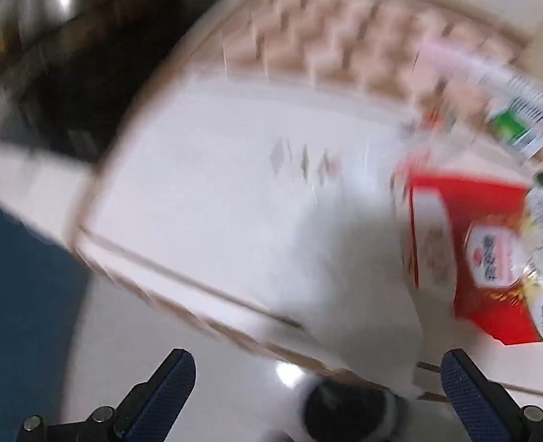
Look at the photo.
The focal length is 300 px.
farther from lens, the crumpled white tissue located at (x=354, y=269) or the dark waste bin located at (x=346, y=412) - The dark waste bin
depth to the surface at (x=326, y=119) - 30.4 centimeters
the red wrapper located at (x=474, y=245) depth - 22.0 centimeters
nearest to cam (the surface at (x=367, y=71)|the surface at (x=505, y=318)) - The surface at (x=505, y=318)
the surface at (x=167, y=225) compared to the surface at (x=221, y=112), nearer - The surface at (x=167, y=225)
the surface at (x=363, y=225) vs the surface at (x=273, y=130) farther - The surface at (x=273, y=130)
